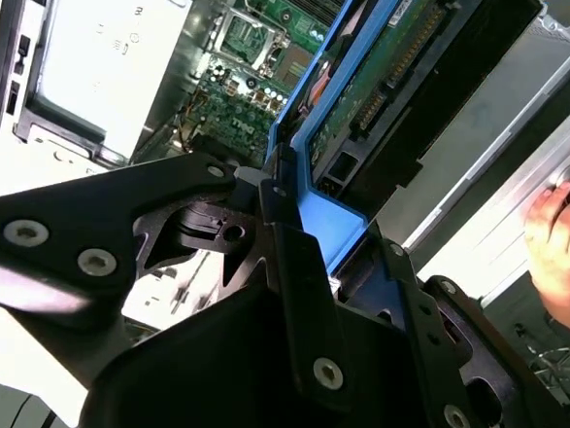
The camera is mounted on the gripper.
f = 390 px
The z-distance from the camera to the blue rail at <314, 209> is 13.3 cm.
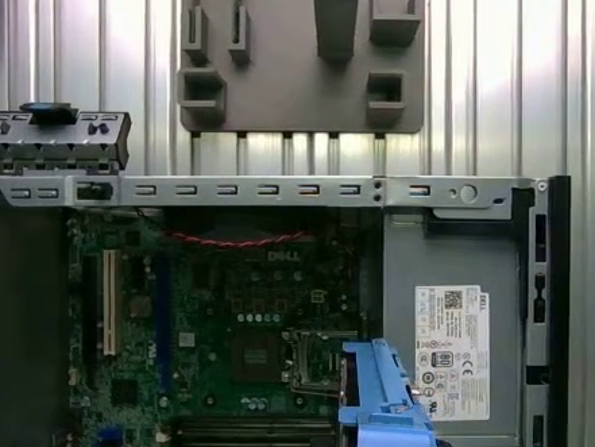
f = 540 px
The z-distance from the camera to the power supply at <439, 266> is 29.7 cm.
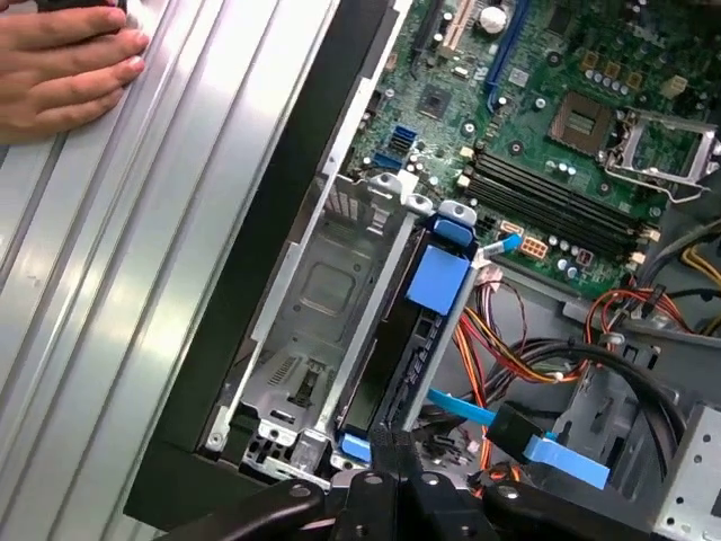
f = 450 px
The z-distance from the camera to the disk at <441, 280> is 20.1 cm.
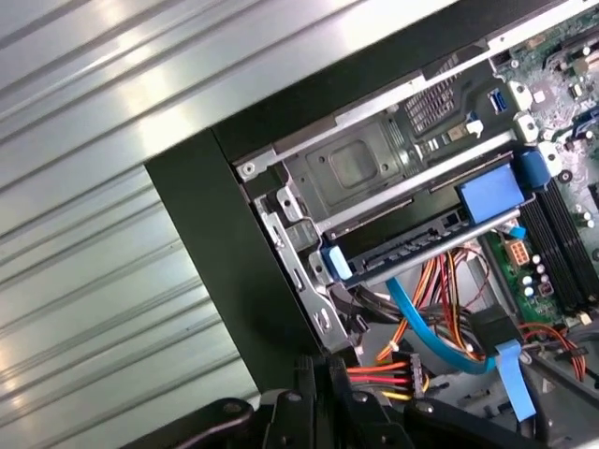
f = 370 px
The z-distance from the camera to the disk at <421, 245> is 19.4 cm.
